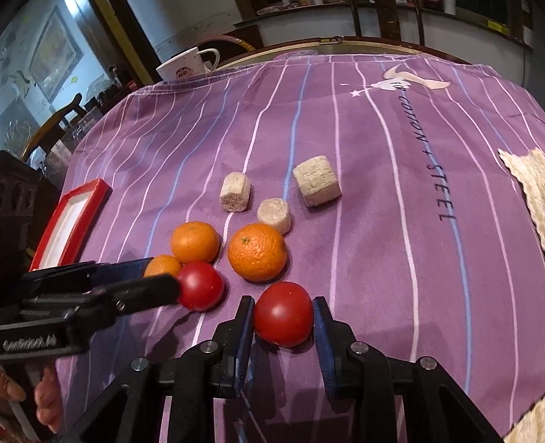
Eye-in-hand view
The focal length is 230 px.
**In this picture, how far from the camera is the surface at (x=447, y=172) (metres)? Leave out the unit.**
0.146

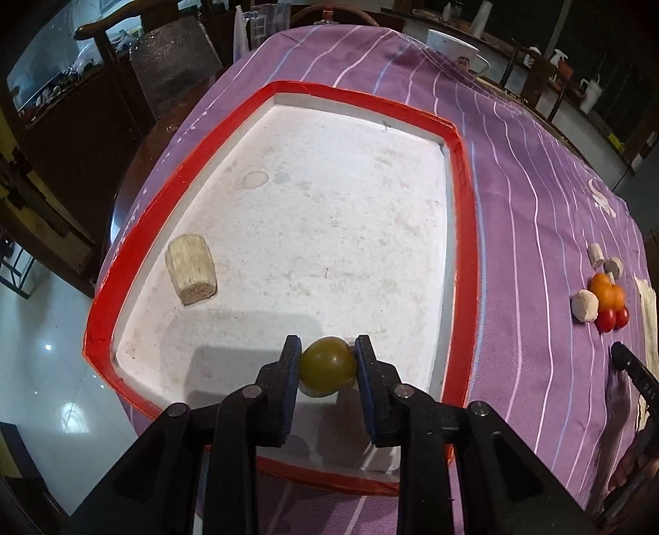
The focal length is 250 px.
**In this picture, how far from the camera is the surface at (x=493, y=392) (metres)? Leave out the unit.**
0.126

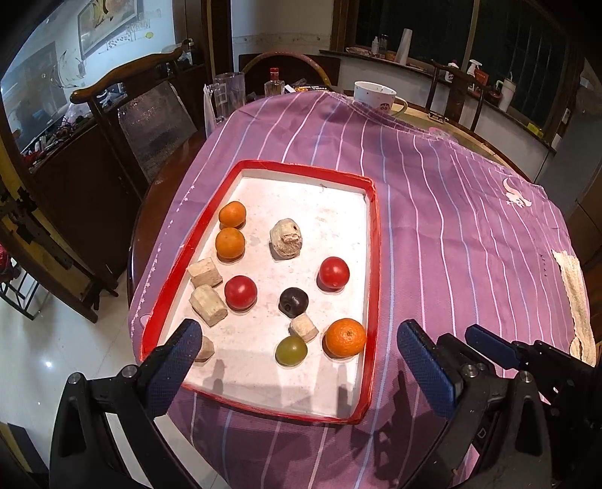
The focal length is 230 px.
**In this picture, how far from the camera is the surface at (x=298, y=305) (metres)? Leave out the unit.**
0.208

